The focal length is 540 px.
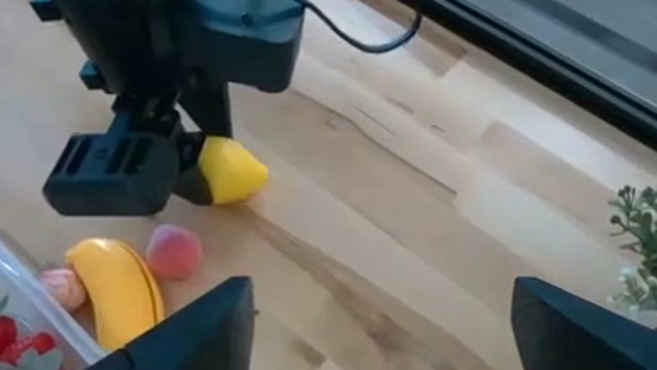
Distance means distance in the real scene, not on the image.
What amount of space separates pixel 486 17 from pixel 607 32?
5.067ft

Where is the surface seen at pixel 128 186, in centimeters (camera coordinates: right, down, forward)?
(-8.4, 0.1, 23.1)

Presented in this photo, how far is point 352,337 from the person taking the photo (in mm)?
327

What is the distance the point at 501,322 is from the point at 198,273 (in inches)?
7.58

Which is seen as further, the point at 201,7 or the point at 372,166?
the point at 372,166

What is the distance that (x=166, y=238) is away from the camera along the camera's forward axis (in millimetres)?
333

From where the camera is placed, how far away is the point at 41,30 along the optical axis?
1.491 ft

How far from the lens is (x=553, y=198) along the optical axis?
37.9 cm

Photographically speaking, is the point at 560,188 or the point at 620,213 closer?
the point at 620,213

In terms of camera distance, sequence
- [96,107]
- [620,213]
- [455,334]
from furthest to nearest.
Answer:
[96,107]
[455,334]
[620,213]

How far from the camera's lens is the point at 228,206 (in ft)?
1.220

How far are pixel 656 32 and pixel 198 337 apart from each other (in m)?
2.057

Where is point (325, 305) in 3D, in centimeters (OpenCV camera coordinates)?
(-0.1, 7.5, 33.8)

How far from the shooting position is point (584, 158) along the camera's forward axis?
15.63 inches

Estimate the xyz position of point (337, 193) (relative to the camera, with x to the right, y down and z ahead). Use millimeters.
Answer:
(7, 6, 379)

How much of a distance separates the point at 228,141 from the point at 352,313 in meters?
0.132

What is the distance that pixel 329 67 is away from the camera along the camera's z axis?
438 millimetres

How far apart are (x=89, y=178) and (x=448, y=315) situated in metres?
0.219

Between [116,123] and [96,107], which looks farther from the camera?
[96,107]

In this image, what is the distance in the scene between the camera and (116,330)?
30.1 cm

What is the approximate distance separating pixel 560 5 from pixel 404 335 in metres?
1.772

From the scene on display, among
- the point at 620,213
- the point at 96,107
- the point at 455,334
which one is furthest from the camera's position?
the point at 96,107

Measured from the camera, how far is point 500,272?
0.350 metres
